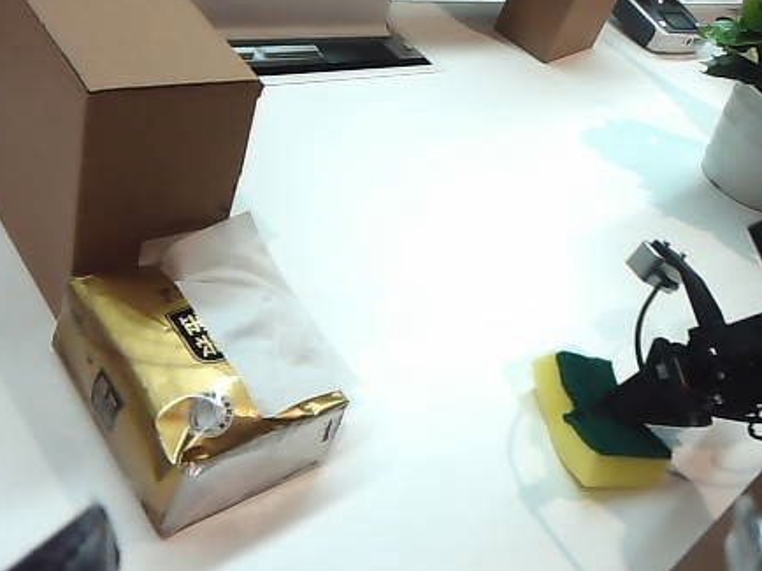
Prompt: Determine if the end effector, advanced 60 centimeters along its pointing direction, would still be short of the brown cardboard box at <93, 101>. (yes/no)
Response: no

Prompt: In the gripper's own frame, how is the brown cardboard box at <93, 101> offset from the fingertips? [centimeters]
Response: The gripper should go 18.3 centimeters to the left, 5.6 centimeters down and 28.9 centimeters forward.

